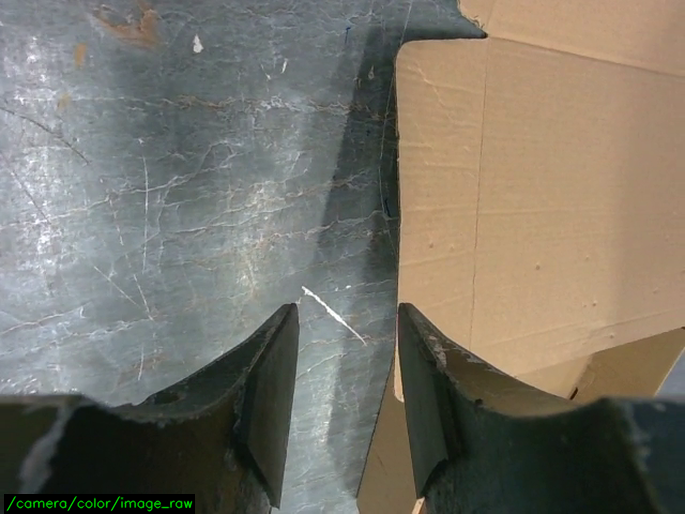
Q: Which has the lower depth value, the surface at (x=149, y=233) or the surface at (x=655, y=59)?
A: the surface at (x=149, y=233)
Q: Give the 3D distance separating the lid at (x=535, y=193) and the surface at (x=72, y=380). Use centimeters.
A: about 24.5 cm
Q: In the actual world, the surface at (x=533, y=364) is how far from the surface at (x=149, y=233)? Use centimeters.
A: about 22.0 cm
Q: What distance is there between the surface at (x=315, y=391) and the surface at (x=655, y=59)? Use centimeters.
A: about 29.2 cm
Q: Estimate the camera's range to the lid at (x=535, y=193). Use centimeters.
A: about 21.9 cm
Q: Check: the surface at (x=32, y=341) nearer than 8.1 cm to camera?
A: no
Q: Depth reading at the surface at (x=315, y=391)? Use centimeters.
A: about 26.8 cm
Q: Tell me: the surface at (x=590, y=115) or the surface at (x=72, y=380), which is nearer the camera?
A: the surface at (x=72, y=380)
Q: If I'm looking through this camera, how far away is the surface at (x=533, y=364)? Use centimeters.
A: about 24.7 cm
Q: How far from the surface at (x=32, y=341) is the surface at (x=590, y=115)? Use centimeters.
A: about 29.8 cm
